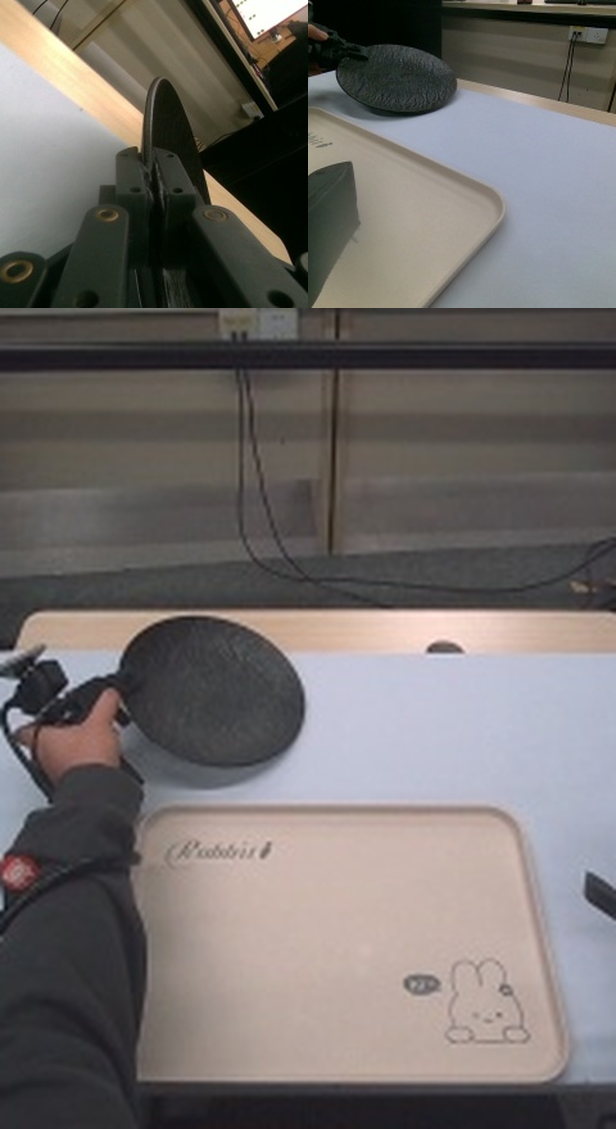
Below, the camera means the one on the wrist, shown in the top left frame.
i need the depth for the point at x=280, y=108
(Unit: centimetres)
132.3

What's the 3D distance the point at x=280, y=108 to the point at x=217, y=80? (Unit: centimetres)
40.4

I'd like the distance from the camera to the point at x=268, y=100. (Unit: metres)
1.270

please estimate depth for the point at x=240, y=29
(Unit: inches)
70.3

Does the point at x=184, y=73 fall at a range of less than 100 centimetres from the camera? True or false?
false

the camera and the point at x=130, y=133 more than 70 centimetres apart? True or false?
false

